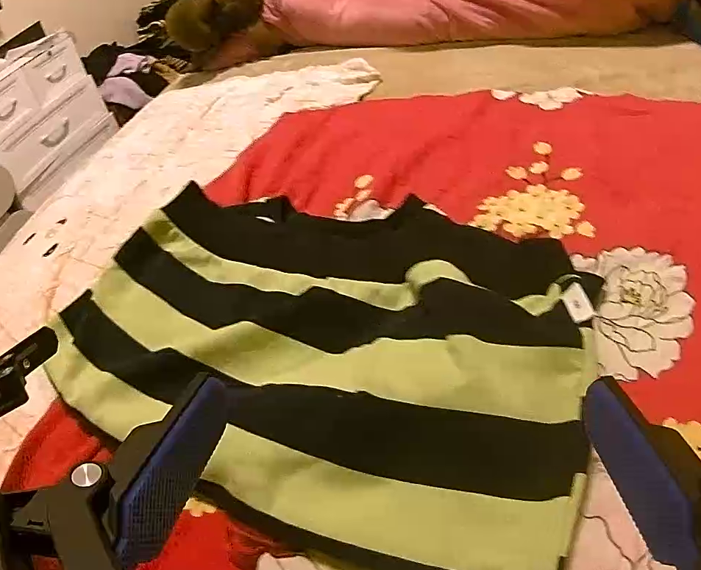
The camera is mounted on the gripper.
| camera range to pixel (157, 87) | 1628 mm. |
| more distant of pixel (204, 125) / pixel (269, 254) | Pixel (204, 125). |
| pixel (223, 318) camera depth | 331 mm. |
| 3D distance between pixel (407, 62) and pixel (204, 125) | 370 mm. |
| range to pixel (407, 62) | 684 mm. |
